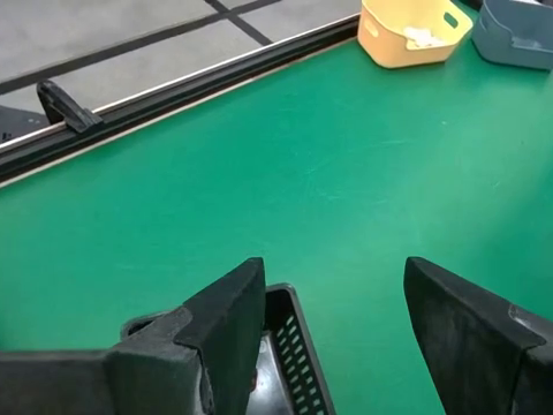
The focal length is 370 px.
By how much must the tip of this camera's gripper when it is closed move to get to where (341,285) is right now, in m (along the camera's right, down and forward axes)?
(0.042, 0.050, 0.225)

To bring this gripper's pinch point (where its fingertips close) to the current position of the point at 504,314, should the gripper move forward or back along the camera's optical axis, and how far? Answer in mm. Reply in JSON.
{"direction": "back", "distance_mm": 42}

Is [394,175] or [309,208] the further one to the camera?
[394,175]

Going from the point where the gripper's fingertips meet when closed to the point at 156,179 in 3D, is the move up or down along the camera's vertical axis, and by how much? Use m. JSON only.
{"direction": "up", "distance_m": 0.048}

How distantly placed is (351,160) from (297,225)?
0.369ft

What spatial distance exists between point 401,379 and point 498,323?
0.265m

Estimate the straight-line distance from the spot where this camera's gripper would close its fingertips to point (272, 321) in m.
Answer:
0.185

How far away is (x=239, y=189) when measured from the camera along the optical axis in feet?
1.243

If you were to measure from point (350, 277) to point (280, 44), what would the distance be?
33.6 centimetres

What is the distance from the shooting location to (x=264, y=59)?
0.483m

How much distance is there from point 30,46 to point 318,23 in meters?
1.475

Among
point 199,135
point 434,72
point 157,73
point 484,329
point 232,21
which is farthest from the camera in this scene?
point 232,21

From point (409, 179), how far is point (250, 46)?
176.4cm

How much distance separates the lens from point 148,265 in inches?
12.68

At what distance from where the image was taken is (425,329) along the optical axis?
8.9cm

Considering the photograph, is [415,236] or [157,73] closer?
[415,236]

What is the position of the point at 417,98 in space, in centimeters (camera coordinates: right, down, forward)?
(19.6, -15.1, 50.5)

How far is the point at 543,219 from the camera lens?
0.408 meters

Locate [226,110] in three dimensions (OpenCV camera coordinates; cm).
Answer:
(-5.8, -11.4, 44.1)

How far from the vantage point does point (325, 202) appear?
0.384 m

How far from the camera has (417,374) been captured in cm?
29.6

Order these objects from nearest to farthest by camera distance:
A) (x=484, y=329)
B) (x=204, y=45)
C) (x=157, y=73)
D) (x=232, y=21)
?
1. (x=484, y=329)
2. (x=157, y=73)
3. (x=204, y=45)
4. (x=232, y=21)

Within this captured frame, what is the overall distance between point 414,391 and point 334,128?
293mm

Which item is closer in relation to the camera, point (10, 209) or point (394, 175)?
point (10, 209)

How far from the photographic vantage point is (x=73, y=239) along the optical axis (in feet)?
1.074

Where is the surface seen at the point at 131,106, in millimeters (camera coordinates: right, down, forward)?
(-153, -107, 405)

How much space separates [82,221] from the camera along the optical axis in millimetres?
338
